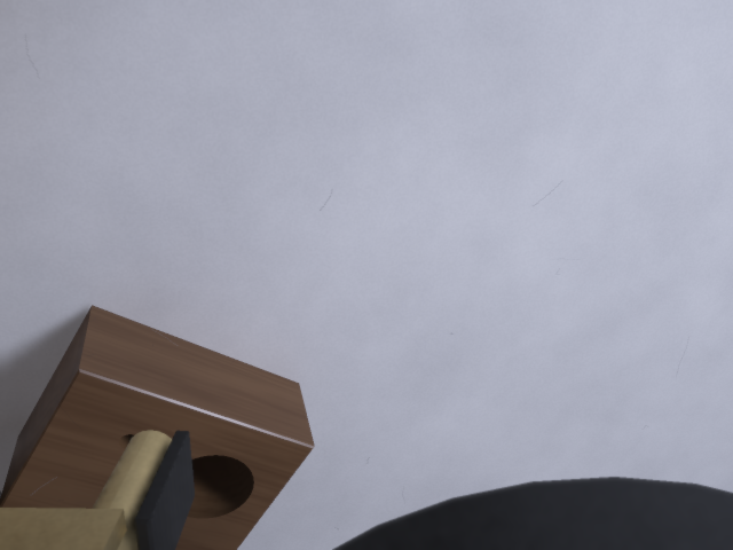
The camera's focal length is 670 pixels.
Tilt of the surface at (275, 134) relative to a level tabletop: 0 deg
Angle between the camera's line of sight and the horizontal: 57 deg
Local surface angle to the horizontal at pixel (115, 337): 90 deg
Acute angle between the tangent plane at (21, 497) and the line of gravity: 90 deg
